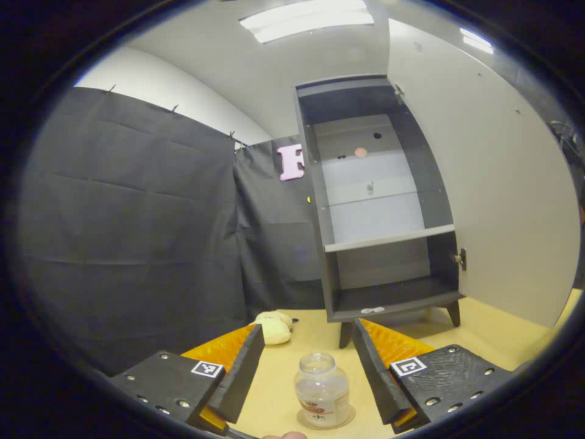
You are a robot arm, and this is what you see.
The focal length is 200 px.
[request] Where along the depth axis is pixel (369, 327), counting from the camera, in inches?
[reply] Approx. 4.5 in
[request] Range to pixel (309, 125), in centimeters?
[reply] Approx. 66.2 cm
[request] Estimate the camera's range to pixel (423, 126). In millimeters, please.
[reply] Approx. 395 mm
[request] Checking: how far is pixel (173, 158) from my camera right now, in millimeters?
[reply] Approx. 955 mm
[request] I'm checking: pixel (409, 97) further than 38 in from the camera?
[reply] Nope
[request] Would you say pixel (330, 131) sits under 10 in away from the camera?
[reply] Nope
